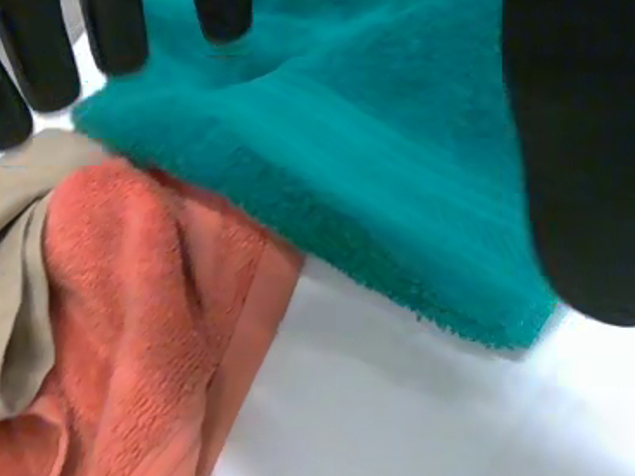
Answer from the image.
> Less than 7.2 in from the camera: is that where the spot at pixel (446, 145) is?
No
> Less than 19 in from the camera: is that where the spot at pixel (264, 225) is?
Yes
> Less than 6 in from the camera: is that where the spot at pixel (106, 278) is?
No
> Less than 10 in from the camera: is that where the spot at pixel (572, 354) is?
Yes
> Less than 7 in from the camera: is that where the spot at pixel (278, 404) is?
No
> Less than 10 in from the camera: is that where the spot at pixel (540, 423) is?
Yes
